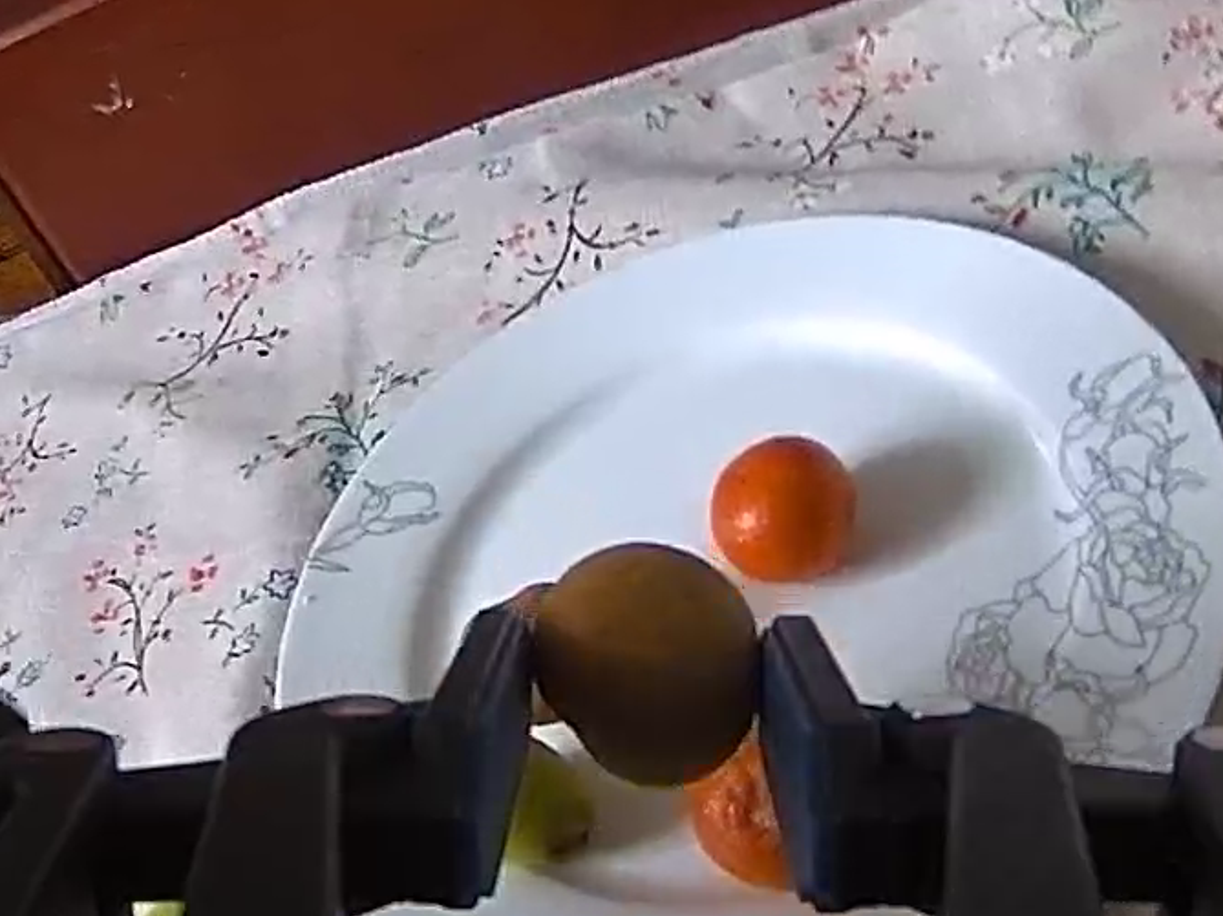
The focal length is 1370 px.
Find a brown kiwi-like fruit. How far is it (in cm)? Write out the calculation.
Position in the image: (638, 635)
Endpoints: (645, 543), (645, 785)
Apparent span = 785 - 543 = 242 px
Physical span ≈ 2.6 cm
Depth = focal length * physical span / apparent span = 1370 * 2.6 / 242 = 14.7 cm
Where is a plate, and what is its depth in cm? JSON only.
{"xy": [1044, 553], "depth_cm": 25.8}
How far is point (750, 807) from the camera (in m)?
0.212
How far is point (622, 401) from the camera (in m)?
0.330
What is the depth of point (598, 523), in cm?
30.5
